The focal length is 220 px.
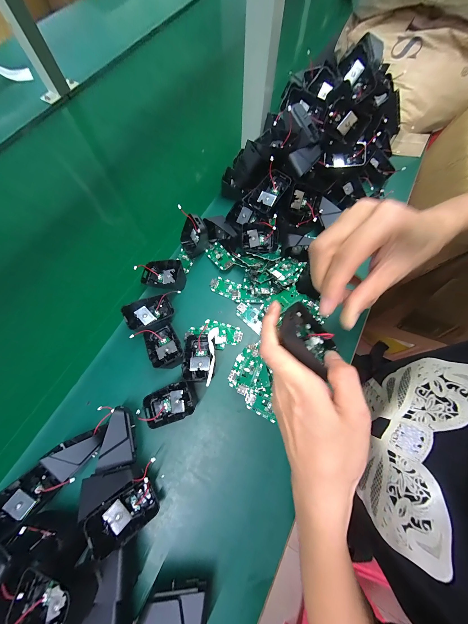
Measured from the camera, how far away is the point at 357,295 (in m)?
0.17

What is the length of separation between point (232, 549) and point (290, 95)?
671 millimetres

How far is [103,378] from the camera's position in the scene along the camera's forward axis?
31.7cm

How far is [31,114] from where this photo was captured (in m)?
0.54

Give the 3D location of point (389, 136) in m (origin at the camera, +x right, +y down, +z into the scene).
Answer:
(0.333, -0.375, 0.462)

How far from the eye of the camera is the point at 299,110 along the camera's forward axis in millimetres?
343

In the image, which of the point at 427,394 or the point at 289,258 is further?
the point at 289,258

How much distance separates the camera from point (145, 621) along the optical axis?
0.21 m

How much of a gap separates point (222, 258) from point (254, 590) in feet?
1.39

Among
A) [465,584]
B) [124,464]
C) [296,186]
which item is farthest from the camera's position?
[296,186]

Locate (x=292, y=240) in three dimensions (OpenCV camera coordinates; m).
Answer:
(0.099, -0.121, 0.364)

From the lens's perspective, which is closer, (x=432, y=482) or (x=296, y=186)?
(x=432, y=482)

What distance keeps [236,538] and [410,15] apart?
0.97 meters

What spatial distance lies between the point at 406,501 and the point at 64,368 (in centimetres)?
51.7

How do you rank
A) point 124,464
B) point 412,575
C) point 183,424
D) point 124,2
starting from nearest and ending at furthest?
point 412,575 < point 124,464 < point 183,424 < point 124,2

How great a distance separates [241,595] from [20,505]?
270 millimetres

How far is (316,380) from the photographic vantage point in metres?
0.16

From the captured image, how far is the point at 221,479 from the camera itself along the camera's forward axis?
280mm

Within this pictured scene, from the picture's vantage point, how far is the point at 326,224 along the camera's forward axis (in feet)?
1.25

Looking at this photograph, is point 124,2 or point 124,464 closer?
point 124,464

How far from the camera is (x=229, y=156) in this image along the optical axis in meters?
0.65

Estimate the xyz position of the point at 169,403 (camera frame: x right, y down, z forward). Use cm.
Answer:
(-8.9, 12.7, 29.8)

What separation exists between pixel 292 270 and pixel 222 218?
15.1 centimetres
